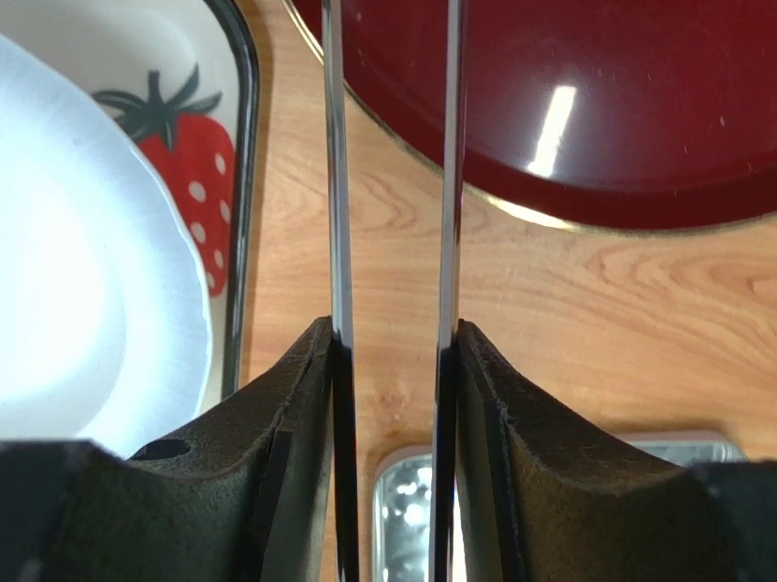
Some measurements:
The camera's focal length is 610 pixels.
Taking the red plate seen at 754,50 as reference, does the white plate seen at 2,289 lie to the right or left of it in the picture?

left

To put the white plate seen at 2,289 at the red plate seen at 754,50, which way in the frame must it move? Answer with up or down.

up

